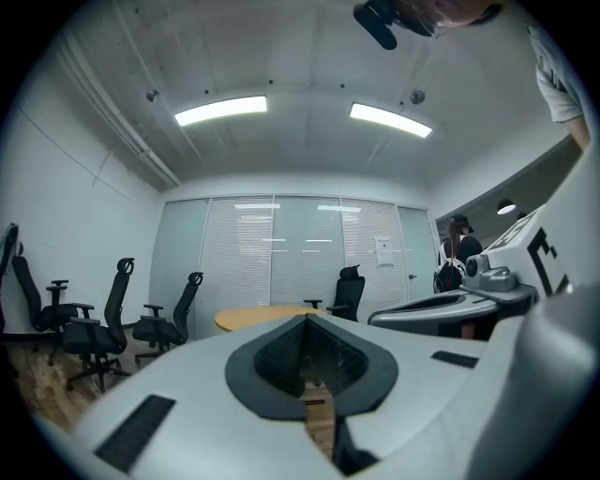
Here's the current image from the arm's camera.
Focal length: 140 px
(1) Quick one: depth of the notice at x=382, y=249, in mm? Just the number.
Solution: 2046
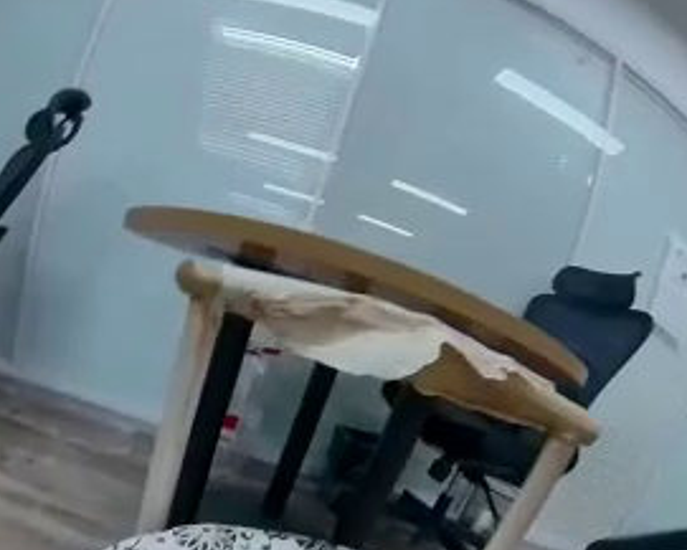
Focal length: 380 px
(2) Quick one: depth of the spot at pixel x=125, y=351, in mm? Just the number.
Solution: 1390
